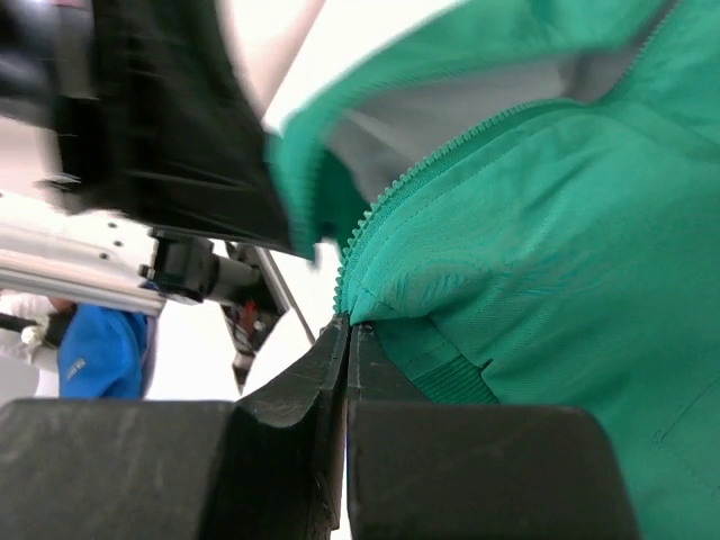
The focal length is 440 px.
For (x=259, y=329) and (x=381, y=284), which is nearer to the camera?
(x=381, y=284)

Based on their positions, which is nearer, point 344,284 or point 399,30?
point 344,284

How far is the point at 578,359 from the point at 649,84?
0.155m

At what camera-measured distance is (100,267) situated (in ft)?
1.569

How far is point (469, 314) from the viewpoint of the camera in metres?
0.147

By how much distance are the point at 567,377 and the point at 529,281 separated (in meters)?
0.039

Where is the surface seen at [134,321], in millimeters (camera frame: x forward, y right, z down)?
(854, -459, 106)

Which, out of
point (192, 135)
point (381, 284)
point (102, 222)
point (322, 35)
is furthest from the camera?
point (322, 35)

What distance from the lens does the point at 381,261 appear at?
0.456ft

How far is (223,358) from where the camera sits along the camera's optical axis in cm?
63.0

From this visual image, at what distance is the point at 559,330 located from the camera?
151 millimetres

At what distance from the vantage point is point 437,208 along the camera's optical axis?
0.495 feet

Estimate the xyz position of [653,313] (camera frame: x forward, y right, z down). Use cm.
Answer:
(15.0, 9.7, 1.6)

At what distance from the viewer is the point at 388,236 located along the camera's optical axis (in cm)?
14.4

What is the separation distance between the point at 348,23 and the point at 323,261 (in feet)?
1.185

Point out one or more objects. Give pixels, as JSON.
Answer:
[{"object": "zipper teeth", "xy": [383, 199]}]

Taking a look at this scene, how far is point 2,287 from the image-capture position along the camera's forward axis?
2.321ft

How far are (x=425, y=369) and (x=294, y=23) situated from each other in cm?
73.5
